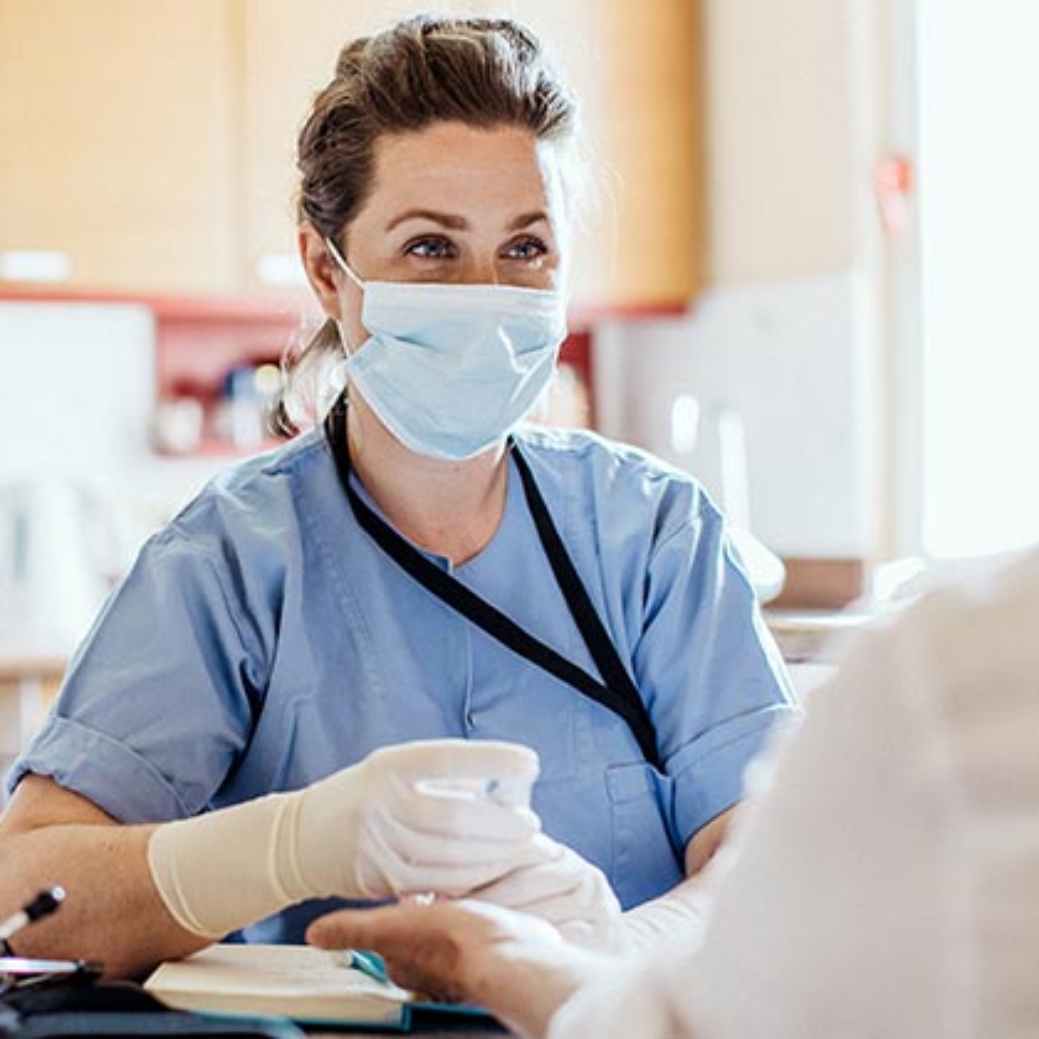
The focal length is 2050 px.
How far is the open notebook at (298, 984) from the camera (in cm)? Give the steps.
Opposite edges: (147, 979), (493, 1020)
Real size ≈ 20.9 cm
Size in the image = √((493 − 147)² + (1020 − 979)²) = 348 px
Depth = focal length × real size / size in the image = 2050 × 20.9 / 348 = 123.1 cm
